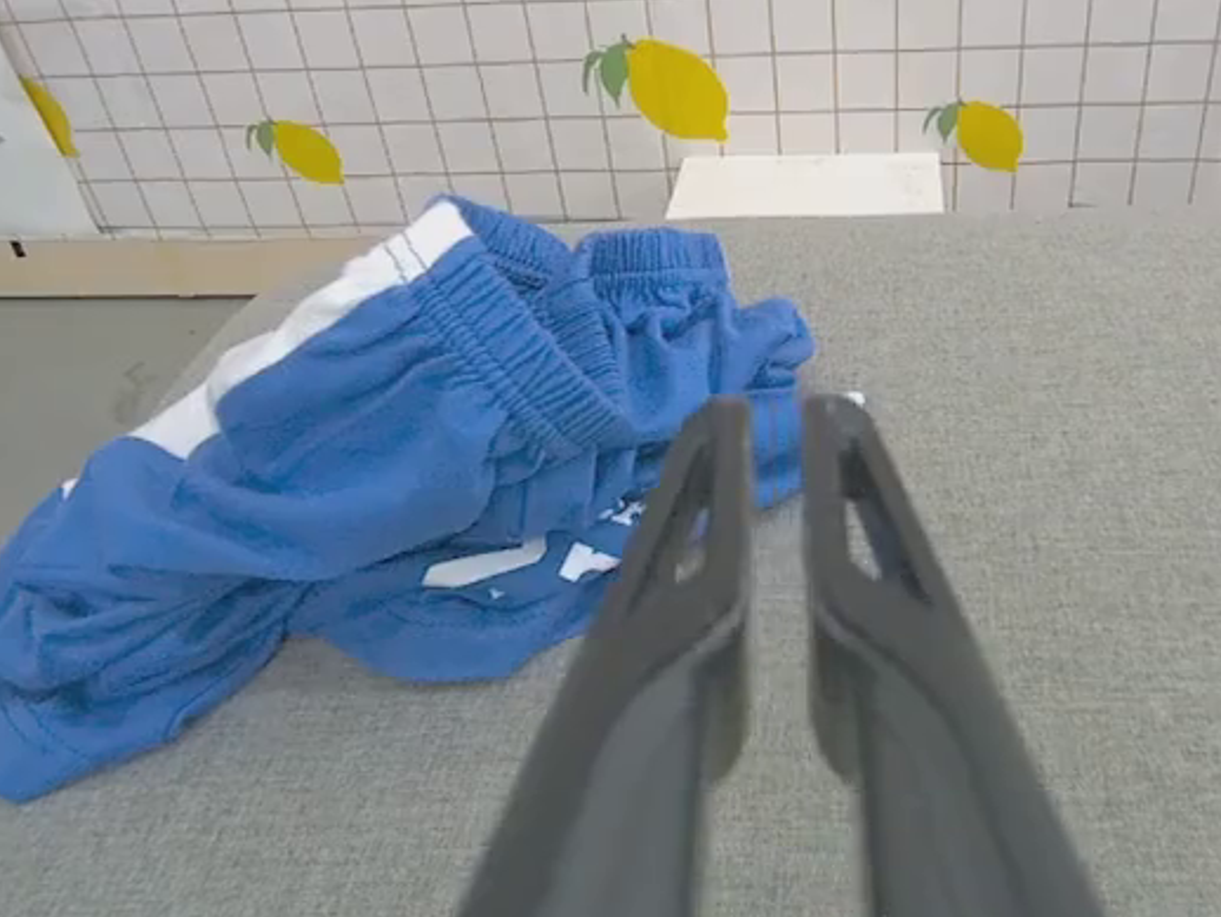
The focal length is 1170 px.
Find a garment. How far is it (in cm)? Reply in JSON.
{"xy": [373, 496], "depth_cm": 25.6}
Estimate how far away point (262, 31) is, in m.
0.975
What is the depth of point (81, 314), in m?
1.173
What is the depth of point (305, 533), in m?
0.262
